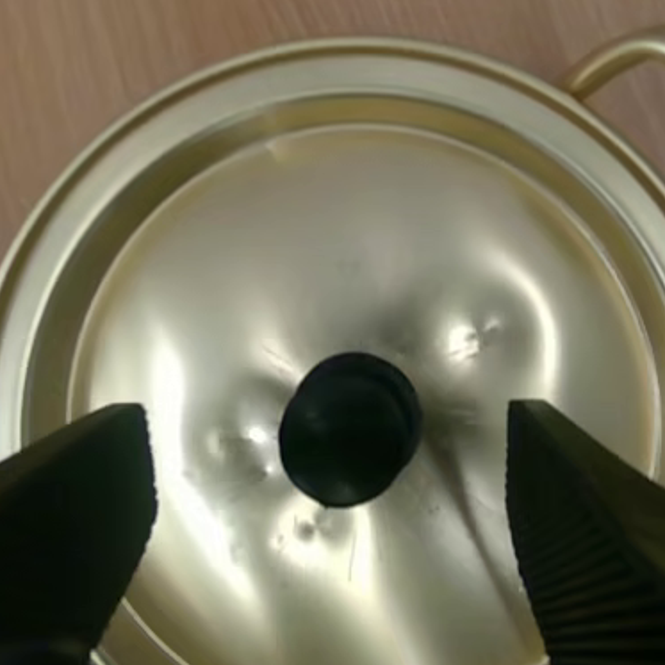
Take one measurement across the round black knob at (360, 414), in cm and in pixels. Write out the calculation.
Physical size ≈ 3.0 cm
Opposite edges: (300, 490), (398, 368)
Size in the image = √((398 - 300)² + (490 - 368)²) = 156 px
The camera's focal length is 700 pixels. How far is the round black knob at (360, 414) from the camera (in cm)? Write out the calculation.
Depth = focal length × physical size / size in the image = 700 × 3.0 / 156 = 13.5 cm
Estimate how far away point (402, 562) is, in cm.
14.7
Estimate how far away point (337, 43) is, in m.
0.16
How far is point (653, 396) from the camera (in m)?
0.15
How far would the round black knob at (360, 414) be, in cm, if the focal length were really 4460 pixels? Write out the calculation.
Depth = focal length × physical size / size in the image = 4460 × 3.0 / 156 = 85.8 cm
